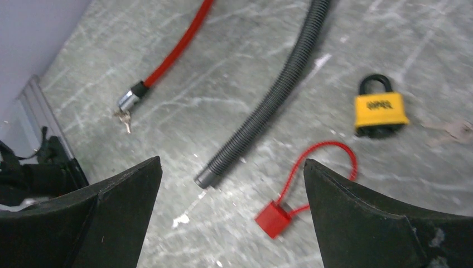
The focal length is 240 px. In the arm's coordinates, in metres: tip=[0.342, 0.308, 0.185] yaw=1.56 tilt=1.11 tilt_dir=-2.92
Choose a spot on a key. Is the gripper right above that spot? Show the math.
Key: pixel (458, 128)
Spot straight below the gripper: (292, 171)
Offset right in the image ~ 0.168 m
Offset up in the image ~ 0.042 m
Image right, in the arm's axes = (cos(yaw), sin(yaw)) = (cos(1.56), sin(1.56)) = (0.011, 1.000)
Image up, in the arm's axes = (-sin(yaw), cos(yaw)) = (-1.000, 0.011)
Move = offset right * image right + offset up * image up = 0.168 * (0.011, 1.000) + 0.042 * (-1.000, 0.011) = (-0.040, 0.168) m
Goal = tip + move = (0.342, 0.308) + (-0.040, 0.168) = (0.302, 0.476) m
Length of the move = sqrt((-0.040)**2 + 0.168**2) = 0.173 m
Lined up (within 0.02 m)? 0.173 >= 0.02, so no
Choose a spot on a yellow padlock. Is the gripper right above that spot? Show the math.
Yellow padlock: pixel (381, 118)
Spot straight below the gripper: (292, 171)
Offset right in the image ~ 0.098 m
Offset up in the image ~ 0.051 m
Image right, in the arm's axes = (cos(yaw), sin(yaw)) = (cos(1.56), sin(1.56)) = (0.011, 1.000)
Image up, in the arm's axes = (-sin(yaw), cos(yaw)) = (-1.000, 0.011)
Move = offset right * image right + offset up * image up = 0.098 * (0.011, 1.000) + 0.051 * (-1.000, 0.011) = (-0.050, 0.099) m
Goal = tip + move = (0.342, 0.308) + (-0.050, 0.099) = (0.292, 0.407) m
Length of the move = sqrt((-0.050)**2 + 0.099**2) = 0.111 m
Lined up (within 0.02 m)? 0.111 >= 0.02, so no
